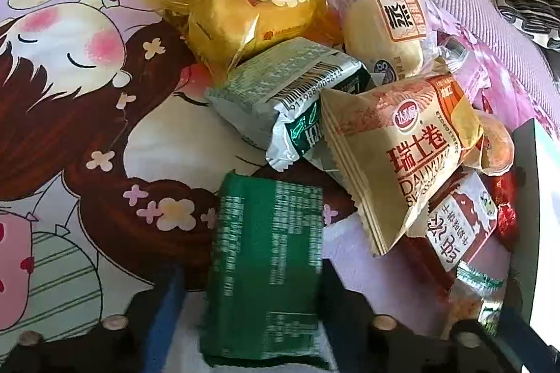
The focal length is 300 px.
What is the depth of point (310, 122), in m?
0.12
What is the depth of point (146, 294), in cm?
9.0
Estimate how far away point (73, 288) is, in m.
0.11
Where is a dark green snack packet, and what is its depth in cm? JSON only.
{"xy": [265, 273], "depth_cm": 10.4}
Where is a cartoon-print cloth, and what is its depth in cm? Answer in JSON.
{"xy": [41, 146], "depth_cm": 12.3}
